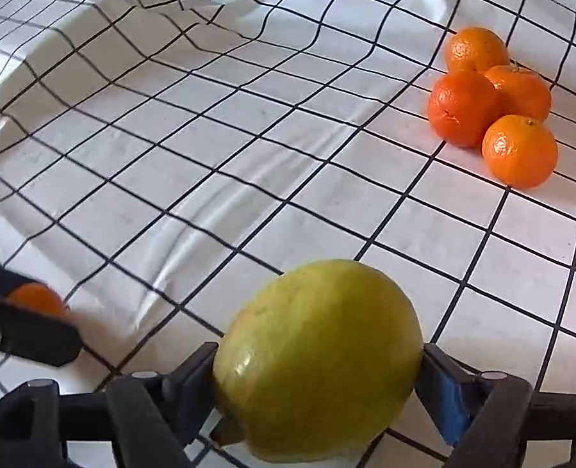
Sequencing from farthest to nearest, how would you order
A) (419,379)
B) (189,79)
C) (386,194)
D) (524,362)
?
1. (189,79)
2. (386,194)
3. (524,362)
4. (419,379)

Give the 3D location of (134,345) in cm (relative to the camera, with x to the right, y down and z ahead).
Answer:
(-6.2, 4.5, 18.3)

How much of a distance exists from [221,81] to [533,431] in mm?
312

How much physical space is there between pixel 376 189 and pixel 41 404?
0.204m

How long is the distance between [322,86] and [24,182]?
0.210m

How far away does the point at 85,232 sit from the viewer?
22.8cm

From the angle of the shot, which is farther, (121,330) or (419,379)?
(121,330)

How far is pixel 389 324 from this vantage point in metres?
0.116

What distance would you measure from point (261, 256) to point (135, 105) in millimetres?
170

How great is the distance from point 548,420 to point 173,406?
0.245ft

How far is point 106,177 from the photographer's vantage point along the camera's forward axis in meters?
0.259

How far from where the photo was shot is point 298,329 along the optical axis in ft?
0.361

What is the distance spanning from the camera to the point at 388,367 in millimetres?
112

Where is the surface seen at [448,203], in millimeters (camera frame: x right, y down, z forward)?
(83, -16, 240)

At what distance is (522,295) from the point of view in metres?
0.197

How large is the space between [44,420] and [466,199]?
0.227m

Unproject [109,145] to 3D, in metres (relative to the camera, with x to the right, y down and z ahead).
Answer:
(-0.112, -0.056, 0.282)

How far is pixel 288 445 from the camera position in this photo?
0.350 ft

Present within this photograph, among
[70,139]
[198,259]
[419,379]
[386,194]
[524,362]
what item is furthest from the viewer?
[70,139]

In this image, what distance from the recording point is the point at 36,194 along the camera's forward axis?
251 mm

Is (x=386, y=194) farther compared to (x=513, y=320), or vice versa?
(x=386, y=194)

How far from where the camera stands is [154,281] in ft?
0.677
